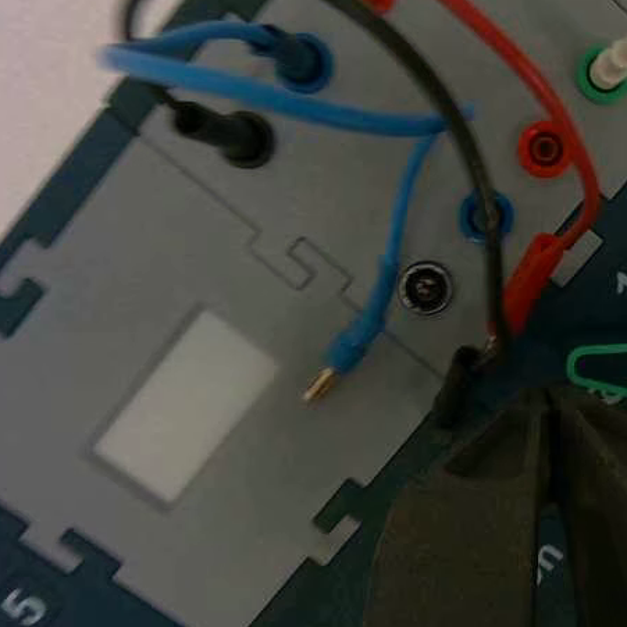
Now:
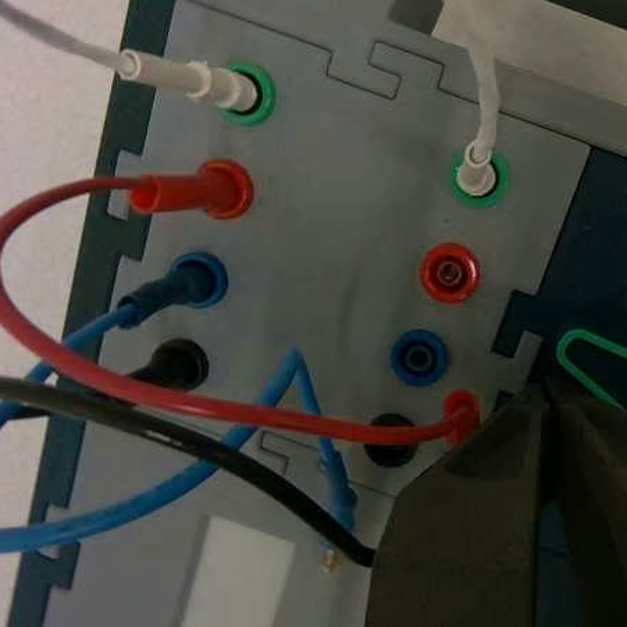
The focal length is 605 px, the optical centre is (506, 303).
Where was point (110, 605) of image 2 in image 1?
[46, 370]
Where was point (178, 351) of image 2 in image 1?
[253, 123]
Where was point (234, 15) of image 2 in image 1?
out of view
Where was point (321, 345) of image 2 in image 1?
[396, 173]
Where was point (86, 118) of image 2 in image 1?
out of view
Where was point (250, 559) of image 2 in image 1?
[227, 367]
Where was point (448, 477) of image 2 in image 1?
on the gripper
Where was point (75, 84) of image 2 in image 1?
out of view
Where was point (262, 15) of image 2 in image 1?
out of view
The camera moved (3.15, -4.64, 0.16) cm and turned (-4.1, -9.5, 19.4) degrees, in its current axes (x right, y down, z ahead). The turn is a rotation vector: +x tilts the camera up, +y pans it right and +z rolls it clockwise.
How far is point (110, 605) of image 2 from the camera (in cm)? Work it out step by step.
Same point in image 1: (46, 370)
Lens distortion: small
Without the rotation = (46, 370) rotated by (4.1, 9.5, -19.4) degrees = (225, 440)
Shift in y = 440 - 605 = -165 px
Pixels from centre = 440 - 303 = 137 px
Depth = (focal length · move down - pixels from centre · move ahead) / shift = (605 · (-4.64) - 137 · 0.16) / (-165) = (-2807.2 - 21.92) / (-165) = -2829.12 / (-165) = 17.1 cm
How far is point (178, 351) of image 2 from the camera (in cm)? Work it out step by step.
Same point in image 1: (253, 123)
Lens distortion: small
Without the rotation = (253, 123) rotated by (4.1, 9.5, -19.4) degrees = (310, 163)
Shift in y = 163 - 351 = -188 px
Pixels from centre = 163 - 303 = -140 px
Depth = (focal length · move down - pixels from centre · move ahead) / shift = (605 · (-4.64) - (-140) · 0.16) / (-188) = (-2807.2 - (-22.4)) / (-188) = -2784.8 / (-188) = 14.8 cm
